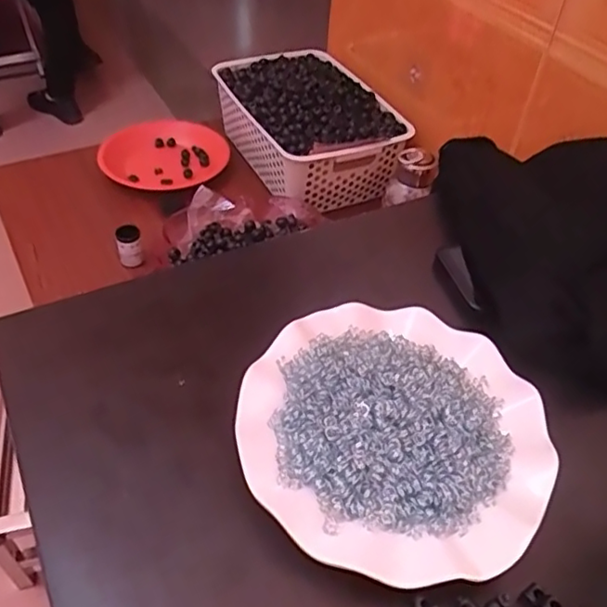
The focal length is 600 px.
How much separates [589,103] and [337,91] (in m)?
0.348

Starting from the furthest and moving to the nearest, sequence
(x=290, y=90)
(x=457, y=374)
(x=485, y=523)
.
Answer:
(x=290, y=90)
(x=457, y=374)
(x=485, y=523)

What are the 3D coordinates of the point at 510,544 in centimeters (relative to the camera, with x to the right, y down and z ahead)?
(10.9, 12.7, 31.4)

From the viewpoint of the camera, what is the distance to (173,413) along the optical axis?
38.2 cm

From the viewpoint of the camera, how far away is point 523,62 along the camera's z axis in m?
0.704

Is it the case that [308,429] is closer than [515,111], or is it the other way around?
[308,429]

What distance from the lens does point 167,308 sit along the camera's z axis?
44.2 centimetres

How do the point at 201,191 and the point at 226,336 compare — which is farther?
the point at 201,191

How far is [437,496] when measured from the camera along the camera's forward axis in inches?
13.00

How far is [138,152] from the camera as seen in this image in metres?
0.933

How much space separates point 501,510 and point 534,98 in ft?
1.733

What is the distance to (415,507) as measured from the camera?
329 mm

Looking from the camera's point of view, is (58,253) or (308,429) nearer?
(308,429)

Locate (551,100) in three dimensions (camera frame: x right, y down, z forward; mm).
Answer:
(285, -233, 685)

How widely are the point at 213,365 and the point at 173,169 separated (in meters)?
0.607

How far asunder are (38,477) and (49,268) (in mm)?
624

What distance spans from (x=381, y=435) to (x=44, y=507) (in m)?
0.196

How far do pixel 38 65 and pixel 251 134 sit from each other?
1.480 meters

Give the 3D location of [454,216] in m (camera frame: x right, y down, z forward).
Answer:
(0.134, -0.077, 0.531)

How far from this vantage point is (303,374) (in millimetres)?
384

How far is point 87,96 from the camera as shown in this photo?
2.060 metres

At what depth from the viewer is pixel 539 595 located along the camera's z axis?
311 millimetres

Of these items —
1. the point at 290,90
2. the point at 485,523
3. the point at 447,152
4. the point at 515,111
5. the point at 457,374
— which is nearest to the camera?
the point at 485,523
